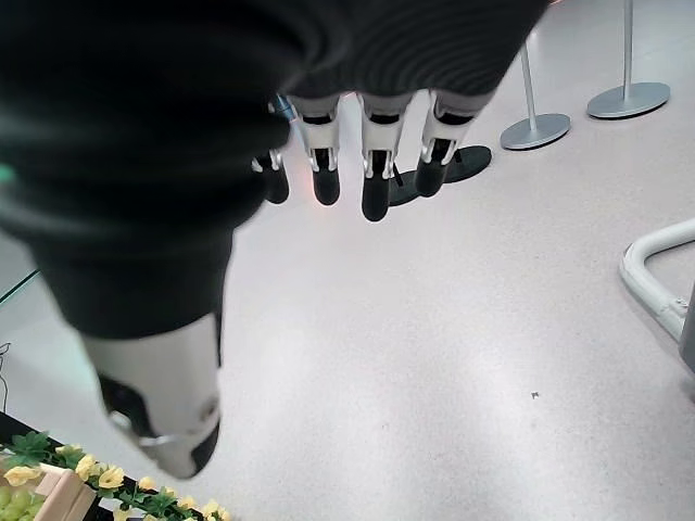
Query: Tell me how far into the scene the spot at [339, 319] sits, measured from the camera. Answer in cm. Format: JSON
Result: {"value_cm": 104.2}
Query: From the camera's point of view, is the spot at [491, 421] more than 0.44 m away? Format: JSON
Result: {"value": true}
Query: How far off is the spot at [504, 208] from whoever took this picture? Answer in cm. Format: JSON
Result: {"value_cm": 112.1}
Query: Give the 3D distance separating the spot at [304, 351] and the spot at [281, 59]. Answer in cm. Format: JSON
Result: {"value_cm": 98.4}
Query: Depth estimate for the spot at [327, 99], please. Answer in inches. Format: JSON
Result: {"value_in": 3.9}
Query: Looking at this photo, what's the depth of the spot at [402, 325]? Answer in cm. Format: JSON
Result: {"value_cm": 94.6}
